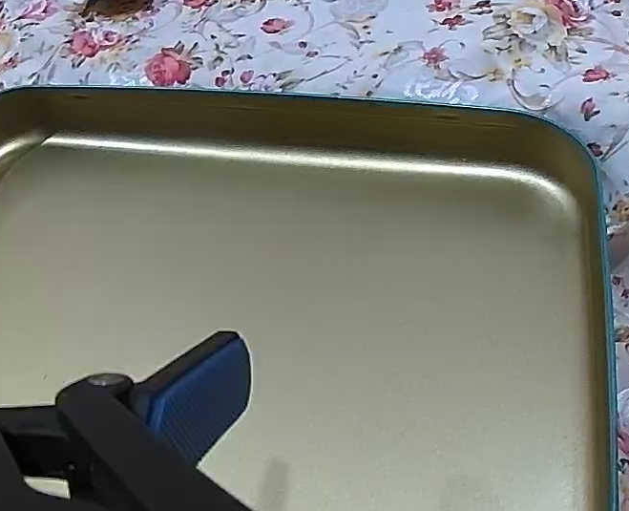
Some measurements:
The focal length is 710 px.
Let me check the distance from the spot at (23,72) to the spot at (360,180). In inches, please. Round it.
8 inches.

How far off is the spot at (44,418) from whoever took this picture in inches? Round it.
4 inches.

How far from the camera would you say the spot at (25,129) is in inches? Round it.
14 inches.

